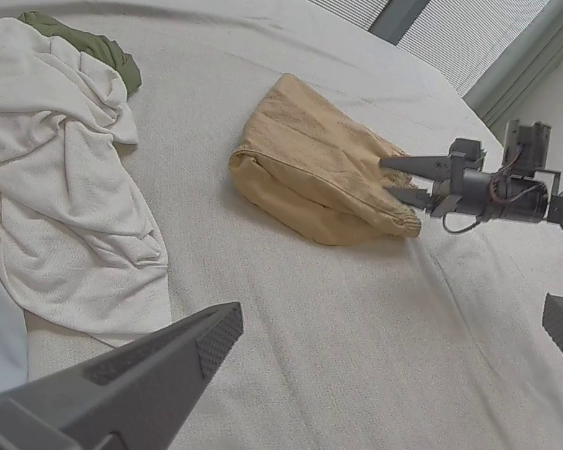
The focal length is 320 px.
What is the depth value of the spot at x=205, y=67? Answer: 44.2 centimetres
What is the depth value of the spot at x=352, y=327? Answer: 31.3 centimetres
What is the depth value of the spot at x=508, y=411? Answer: 30.3 centimetres
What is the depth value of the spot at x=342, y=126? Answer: 45.0 centimetres
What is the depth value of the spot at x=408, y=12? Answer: 110.3 centimetres
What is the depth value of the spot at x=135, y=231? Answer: 25.7 centimetres
